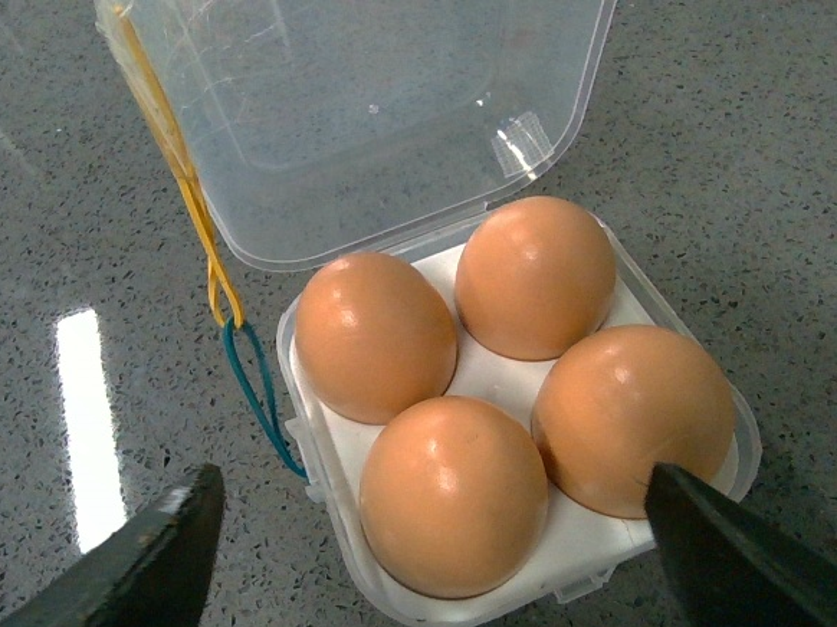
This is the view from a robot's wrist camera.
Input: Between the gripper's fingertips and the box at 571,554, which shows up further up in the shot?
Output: The gripper's fingertips are further up in the shot.
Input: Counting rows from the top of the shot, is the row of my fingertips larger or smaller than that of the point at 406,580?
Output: The row number is smaller for the fingertips.
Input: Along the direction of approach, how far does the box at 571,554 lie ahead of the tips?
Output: 1.1 centimetres or so.
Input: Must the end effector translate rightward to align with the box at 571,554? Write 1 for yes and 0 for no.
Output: 1
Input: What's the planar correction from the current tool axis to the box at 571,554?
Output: Move the gripper 3.5 centimetres right and 3.2 centimetres down.
